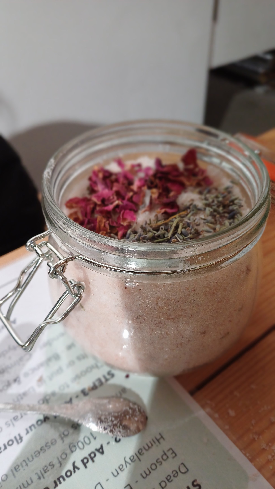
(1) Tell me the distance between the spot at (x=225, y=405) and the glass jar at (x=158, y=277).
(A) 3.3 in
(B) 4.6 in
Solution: A
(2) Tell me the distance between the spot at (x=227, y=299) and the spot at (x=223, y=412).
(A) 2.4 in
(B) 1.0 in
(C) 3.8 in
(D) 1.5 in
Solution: A
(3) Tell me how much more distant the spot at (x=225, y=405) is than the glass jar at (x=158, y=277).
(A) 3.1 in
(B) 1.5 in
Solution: B
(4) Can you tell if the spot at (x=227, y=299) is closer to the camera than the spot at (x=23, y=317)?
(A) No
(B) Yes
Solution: B
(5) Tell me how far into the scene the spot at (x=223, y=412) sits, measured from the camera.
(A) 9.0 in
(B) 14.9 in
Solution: A
